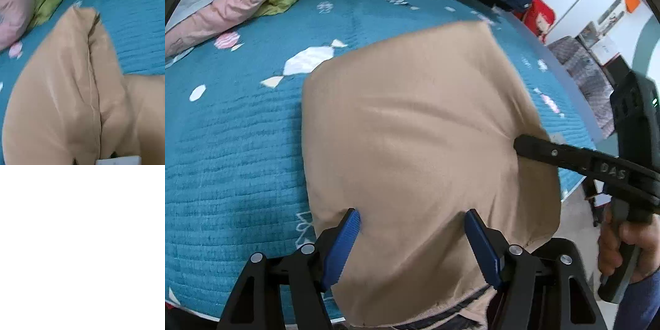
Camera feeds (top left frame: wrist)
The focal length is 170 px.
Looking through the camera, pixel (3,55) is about 68 cm away.
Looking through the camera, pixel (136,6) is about 40 cm away.
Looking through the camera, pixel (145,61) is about 29 cm away.
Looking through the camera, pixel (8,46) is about 65 cm away.
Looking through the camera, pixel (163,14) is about 34 cm away.
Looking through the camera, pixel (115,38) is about 37 cm away.
